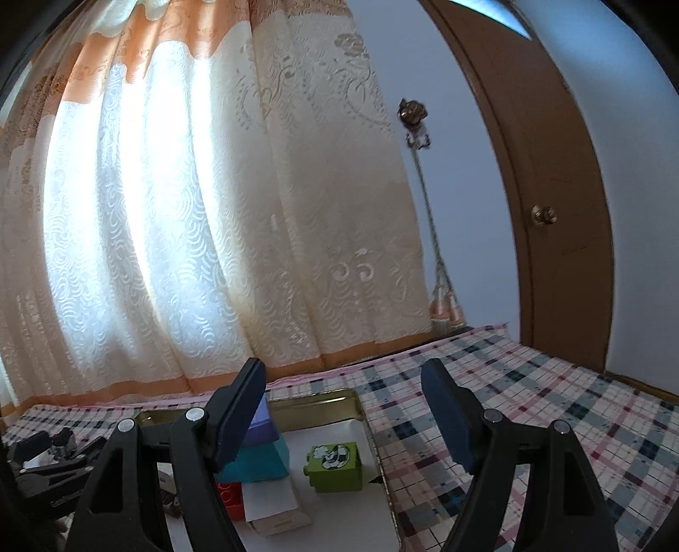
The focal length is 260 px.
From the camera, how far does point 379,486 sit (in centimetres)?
16.6

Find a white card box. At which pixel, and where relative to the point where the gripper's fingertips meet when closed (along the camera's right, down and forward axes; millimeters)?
(271, 499), offset (-53, 115, 12)

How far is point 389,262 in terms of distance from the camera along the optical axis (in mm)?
418

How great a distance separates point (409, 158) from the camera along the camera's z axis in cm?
46.9

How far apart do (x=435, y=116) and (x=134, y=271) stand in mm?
687

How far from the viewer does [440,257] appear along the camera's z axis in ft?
1.651

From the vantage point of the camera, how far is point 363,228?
1.302ft

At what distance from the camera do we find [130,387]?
372mm

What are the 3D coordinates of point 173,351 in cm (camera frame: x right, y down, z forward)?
(-29.1, 10.1, 37.4)

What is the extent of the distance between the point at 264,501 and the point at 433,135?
66.1 cm

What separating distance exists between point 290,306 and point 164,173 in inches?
11.98

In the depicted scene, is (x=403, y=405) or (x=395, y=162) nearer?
(x=403, y=405)

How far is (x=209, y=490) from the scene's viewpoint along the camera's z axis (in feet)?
0.136

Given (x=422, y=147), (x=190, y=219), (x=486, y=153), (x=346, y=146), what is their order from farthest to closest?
(x=486, y=153) → (x=422, y=147) → (x=346, y=146) → (x=190, y=219)

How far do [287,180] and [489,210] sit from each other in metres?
0.473

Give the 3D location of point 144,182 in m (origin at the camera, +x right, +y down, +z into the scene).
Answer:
(-0.322, -0.179, 0.304)

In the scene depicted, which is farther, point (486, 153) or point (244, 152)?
point (486, 153)

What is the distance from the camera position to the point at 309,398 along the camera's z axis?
26.1 cm

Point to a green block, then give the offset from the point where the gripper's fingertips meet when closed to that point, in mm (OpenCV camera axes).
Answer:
(335,467), offset (-7, 96, 36)
